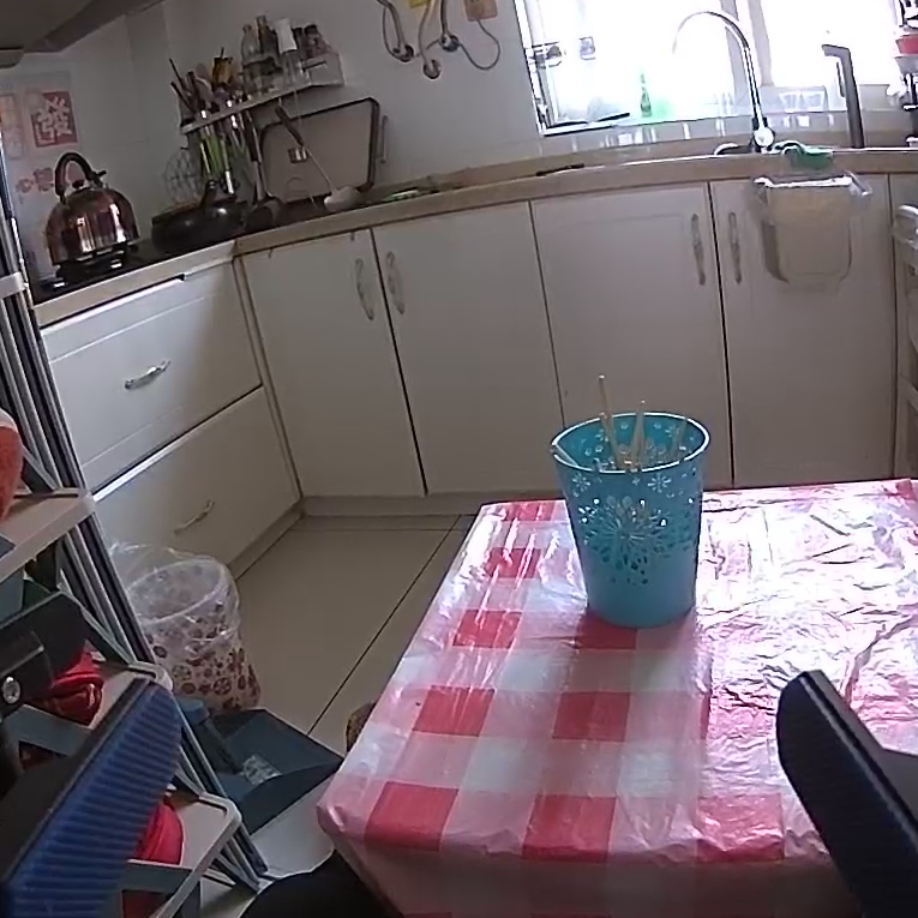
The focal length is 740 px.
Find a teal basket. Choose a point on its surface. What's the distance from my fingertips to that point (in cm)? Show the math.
Where the fingertips would meet: pixel (485, 683), depth ≈ 12.9 cm
Teal basket: pixel (635, 523), depth ≈ 58.5 cm
Ahead = object depth - fingertip depth = 58.5 - 12.9 = 45.6 cm
Right of the fingertips ≈ 12.5 cm
Down from the fingertips ≈ -0.1 cm
Total distance = sqrt(ahead^2 + right^2 + down^2) = sqrt(45.6^2 + 12.5^2 + (-0.1)^2) = 47.3 cm
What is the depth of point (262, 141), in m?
2.008
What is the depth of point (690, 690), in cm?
54.7
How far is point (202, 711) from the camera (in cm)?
91.4
